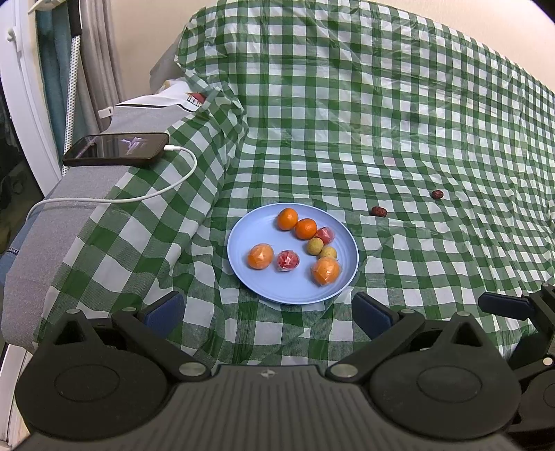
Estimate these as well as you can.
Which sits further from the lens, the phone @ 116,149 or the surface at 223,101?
That's the surface at 223,101.
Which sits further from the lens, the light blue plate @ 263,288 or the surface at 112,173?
That's the light blue plate @ 263,288.
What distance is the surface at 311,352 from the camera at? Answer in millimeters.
The depth is 291mm.
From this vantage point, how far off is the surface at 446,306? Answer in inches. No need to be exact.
13in from the camera.
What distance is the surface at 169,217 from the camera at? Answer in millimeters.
Somewhere near 312mm.
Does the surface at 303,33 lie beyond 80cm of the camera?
no
